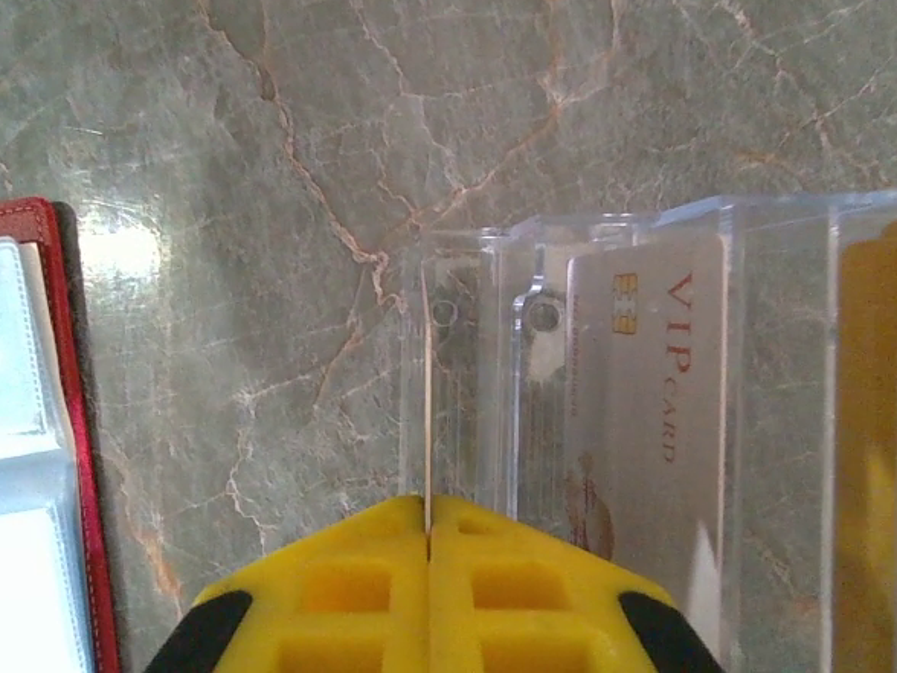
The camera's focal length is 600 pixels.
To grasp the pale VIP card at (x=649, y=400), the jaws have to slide right.
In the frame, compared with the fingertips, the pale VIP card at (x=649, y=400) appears higher.
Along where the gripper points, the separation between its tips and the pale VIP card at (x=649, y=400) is 1.6 centimetres.
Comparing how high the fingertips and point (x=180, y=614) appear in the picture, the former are higher.
